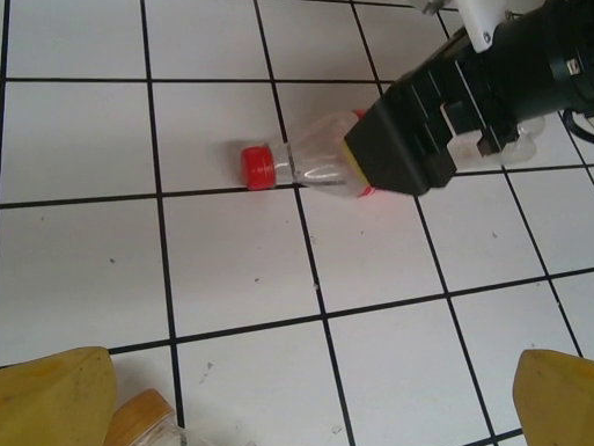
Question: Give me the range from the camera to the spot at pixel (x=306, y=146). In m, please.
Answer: About 0.363 meters from the camera.

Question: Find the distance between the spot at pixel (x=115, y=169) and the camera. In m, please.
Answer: 0.320 meters, roughly.

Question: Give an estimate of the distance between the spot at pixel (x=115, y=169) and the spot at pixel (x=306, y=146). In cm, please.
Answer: Approximately 14.3 centimeters.

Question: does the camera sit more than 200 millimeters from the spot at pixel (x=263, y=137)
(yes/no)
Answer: Yes

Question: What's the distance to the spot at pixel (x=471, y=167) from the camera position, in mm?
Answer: The spot at pixel (x=471, y=167) sits about 401 millimeters away.

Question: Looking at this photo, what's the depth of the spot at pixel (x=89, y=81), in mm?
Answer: 342 millimeters or so.

